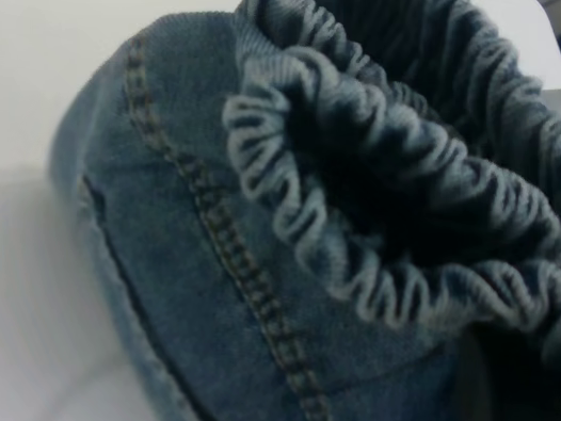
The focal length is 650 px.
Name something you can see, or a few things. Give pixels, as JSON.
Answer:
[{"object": "ruffled waistband", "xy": [388, 200]}]

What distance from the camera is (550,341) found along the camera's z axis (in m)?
0.114

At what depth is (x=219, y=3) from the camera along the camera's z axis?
38.5 cm

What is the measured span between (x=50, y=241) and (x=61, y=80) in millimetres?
80

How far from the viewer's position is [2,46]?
0.301m

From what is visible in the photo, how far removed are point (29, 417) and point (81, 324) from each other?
4.1 centimetres

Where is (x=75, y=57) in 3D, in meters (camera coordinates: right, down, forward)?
(-0.099, -0.074, 0.319)

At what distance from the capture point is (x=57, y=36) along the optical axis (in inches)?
12.51

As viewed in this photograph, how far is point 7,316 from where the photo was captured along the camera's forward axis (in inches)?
10.42

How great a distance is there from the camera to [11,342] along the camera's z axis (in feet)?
0.860

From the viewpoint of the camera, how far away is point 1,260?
0.887 ft

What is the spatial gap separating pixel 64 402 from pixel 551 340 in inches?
8.28

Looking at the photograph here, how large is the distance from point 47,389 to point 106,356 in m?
0.027

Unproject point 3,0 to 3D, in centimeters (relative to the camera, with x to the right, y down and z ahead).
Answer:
(-12.8, -9.7, 30.8)

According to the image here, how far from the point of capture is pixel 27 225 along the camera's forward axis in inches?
11.03
